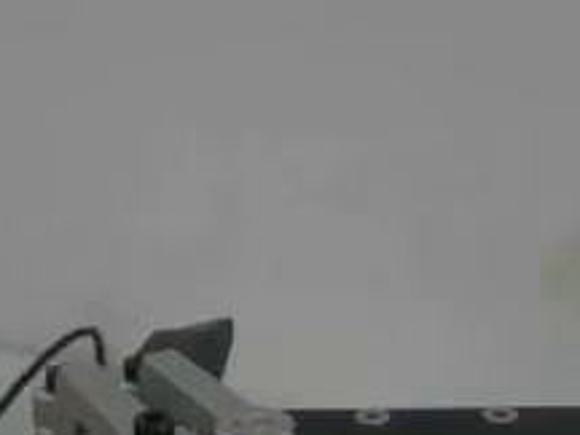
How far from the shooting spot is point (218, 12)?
1.882ft

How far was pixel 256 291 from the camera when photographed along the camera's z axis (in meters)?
0.644

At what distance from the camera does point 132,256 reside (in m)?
0.674

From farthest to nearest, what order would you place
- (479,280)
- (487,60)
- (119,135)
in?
(119,135) > (479,280) > (487,60)

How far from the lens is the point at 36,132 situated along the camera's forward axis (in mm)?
674

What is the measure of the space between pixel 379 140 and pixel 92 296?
0.272m

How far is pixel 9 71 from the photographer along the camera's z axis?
66.8cm

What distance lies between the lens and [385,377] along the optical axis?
2.071 feet

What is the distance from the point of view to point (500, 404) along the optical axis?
60.5 cm

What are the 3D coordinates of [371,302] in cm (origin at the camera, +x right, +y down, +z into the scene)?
(5.7, 5.7, 61.1)

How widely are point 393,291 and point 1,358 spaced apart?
13.15 inches

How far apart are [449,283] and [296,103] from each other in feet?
0.509

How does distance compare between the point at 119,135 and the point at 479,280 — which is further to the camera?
the point at 119,135

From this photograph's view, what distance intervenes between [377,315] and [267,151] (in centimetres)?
13.5

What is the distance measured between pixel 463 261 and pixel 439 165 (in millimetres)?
67

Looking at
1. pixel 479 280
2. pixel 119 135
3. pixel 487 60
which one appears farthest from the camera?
pixel 119 135

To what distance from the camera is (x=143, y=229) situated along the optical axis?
0.661 meters

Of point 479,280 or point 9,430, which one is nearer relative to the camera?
point 479,280

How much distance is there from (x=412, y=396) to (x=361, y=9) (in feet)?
0.893

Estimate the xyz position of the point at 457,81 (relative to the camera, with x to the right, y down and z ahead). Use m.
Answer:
(0.103, -0.083, 0.530)

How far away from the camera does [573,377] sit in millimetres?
578

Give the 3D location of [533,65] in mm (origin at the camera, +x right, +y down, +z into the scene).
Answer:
(144, -90, 509)

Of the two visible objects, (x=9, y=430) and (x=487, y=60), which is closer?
(x=487, y=60)
